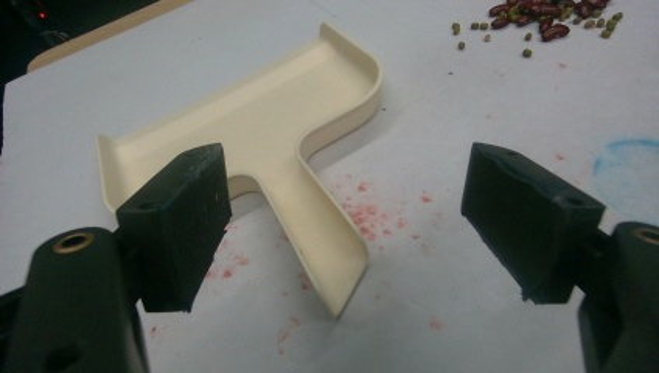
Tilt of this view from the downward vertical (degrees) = 37
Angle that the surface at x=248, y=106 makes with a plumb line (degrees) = 89
